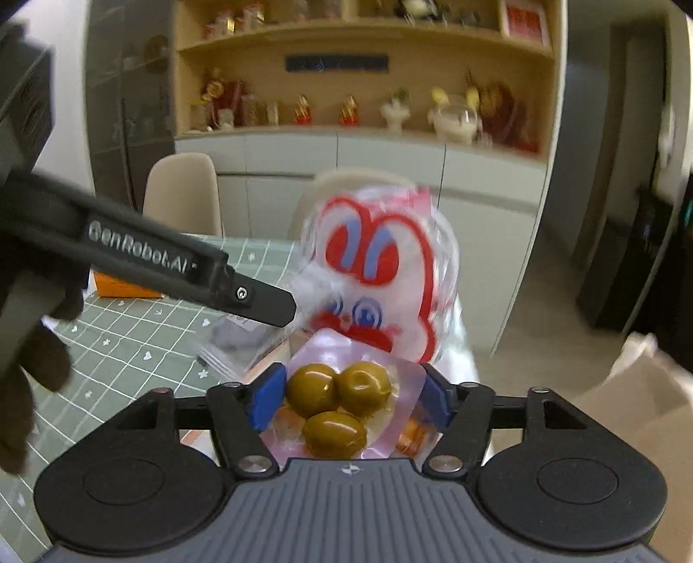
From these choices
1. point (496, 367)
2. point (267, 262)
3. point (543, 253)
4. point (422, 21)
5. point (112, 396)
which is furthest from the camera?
point (543, 253)

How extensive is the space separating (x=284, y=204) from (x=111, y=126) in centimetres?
126.4

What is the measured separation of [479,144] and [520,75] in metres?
0.464

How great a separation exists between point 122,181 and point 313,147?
122.7 cm

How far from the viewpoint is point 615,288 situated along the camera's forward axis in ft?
4.938

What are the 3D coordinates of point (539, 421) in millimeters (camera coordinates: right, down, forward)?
(47, 32, 66)

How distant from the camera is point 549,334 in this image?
5.528 ft

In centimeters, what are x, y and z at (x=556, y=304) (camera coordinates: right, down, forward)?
(145.6, 8.0, 195.0)

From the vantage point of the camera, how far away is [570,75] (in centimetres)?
188.1

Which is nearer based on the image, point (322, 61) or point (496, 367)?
point (322, 61)

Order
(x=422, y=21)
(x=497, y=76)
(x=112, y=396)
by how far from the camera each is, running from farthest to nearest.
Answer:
1. (x=497, y=76)
2. (x=422, y=21)
3. (x=112, y=396)

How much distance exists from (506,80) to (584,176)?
5.765 feet

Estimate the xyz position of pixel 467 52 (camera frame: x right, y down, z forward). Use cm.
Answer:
(51.6, -106.4, 106.5)

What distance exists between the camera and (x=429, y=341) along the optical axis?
34.9cm

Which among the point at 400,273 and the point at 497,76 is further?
the point at 497,76

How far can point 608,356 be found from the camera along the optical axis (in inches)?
59.54

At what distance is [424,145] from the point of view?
3.661 ft

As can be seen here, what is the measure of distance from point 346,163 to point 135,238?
49.11 inches

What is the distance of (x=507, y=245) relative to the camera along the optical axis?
1236 millimetres

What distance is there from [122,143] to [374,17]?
1481 mm

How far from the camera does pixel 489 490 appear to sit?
46mm

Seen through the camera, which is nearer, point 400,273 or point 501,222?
point 400,273

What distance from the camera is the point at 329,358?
0.149 metres
